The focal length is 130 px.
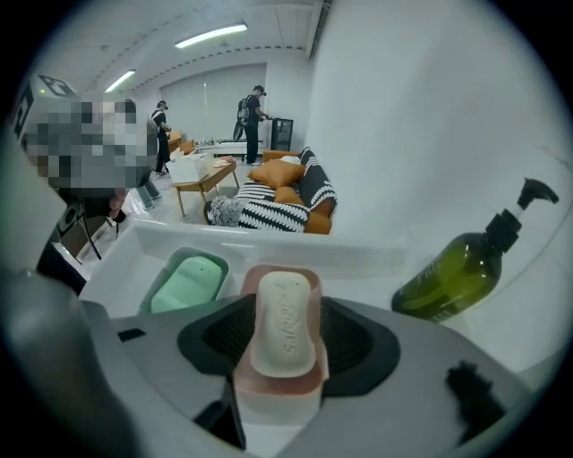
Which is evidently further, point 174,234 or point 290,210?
point 290,210

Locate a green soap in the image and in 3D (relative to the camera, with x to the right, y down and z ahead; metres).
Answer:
(188, 283), at (-0.102, 0.054, 0.112)

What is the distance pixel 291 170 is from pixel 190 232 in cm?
108.6

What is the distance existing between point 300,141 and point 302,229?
2.83 meters

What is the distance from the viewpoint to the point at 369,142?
331mm

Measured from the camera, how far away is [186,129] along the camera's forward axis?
8.541 feet

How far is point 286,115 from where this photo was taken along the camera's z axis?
7.794 feet

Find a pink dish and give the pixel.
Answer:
(277, 383)

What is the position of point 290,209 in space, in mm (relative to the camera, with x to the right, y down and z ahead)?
(5, -93, 616)

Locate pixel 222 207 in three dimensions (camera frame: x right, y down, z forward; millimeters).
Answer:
(-320, -108, 599)

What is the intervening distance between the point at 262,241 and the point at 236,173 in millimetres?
2592

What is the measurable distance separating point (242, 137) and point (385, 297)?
348.3 centimetres

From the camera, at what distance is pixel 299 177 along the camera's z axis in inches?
44.43

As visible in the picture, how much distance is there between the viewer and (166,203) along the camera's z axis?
1509 mm

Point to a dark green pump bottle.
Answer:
[457,267]

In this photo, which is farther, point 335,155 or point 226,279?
point 335,155

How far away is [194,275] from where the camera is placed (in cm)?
11.8

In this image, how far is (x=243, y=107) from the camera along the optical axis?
1934 millimetres

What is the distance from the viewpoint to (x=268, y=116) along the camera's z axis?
7.514 feet
